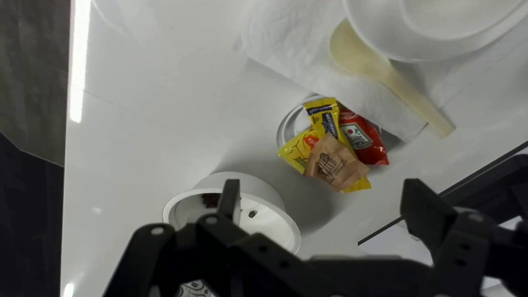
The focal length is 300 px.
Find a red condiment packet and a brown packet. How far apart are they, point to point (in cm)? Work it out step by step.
Red condiment packet: pixel (358, 130), depth ≈ 26.0 cm
Brown packet: pixel (332, 164), depth ≈ 27.1 cm
Gap in the image plane ≈ 3.6 cm
Depth gap = 27.1 − 26.0 = 1.1 cm
Straight-line distance = √(gap in the image plane² + depth gap²) = √(3.6² + 1.1²) = 3.8 cm
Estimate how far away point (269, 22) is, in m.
0.22
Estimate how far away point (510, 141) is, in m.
0.27
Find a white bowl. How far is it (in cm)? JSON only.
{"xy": [272, 223], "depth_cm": 37.8}
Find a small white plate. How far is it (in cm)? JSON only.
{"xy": [380, 26], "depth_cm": 20.3}
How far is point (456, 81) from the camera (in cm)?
23.6
